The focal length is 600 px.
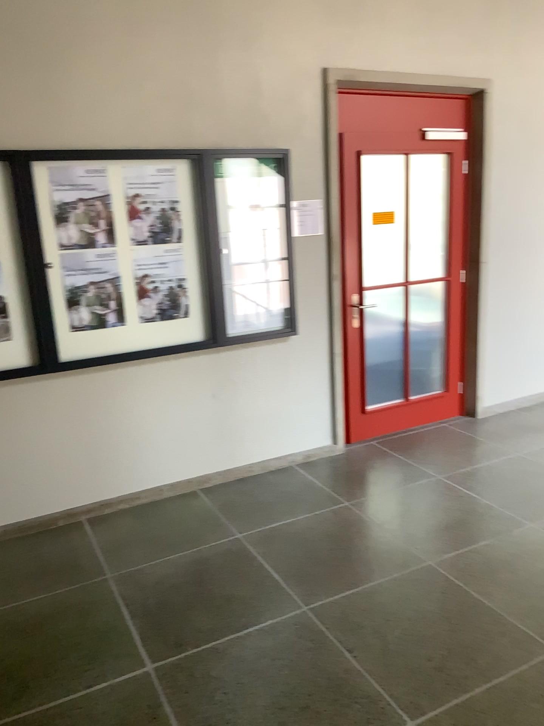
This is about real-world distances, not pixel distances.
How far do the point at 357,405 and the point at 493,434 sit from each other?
104 centimetres

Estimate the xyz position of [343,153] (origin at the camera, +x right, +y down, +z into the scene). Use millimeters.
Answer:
(462, -1294, 3877)

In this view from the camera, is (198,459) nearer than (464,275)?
Yes

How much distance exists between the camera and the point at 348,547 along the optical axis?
2994mm

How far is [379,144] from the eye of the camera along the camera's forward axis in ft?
13.1

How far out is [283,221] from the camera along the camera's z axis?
147 inches

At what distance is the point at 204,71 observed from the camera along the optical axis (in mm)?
3324

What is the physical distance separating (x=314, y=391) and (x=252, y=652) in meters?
2.02

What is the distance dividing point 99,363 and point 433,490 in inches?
81.3

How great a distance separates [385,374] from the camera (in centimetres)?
438

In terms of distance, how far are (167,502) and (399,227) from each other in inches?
94.3

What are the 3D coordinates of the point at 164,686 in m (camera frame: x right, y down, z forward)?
(-0.38, 1.18, 2.15)

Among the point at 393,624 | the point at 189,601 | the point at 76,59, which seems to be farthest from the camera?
the point at 76,59

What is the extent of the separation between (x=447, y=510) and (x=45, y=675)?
2126mm

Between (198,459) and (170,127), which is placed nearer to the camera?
(170,127)

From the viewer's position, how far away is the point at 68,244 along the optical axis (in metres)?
3.17

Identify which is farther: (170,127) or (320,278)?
(320,278)

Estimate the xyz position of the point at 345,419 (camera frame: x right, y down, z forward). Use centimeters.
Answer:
(53, 45, 424)

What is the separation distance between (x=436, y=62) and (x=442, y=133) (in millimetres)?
457

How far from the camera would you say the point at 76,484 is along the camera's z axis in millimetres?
3428

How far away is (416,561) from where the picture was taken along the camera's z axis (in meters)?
2.85

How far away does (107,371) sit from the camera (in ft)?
11.1

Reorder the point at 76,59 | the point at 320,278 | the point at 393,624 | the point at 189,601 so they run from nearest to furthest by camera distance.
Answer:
the point at 393,624 → the point at 189,601 → the point at 76,59 → the point at 320,278
